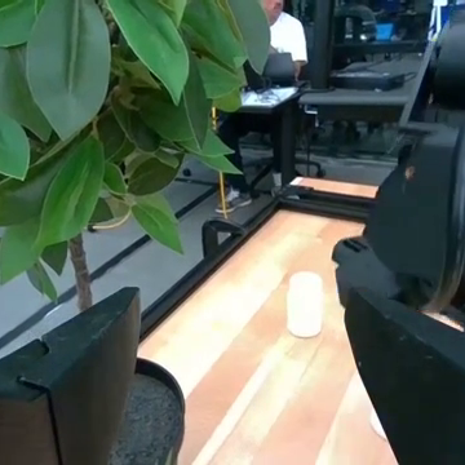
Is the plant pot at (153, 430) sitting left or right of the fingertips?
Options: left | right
left
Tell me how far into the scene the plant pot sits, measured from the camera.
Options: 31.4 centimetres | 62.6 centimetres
31.4 centimetres
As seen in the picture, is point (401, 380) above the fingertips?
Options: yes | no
no
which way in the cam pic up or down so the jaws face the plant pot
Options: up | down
down
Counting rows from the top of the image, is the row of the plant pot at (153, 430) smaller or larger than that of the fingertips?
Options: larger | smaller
larger
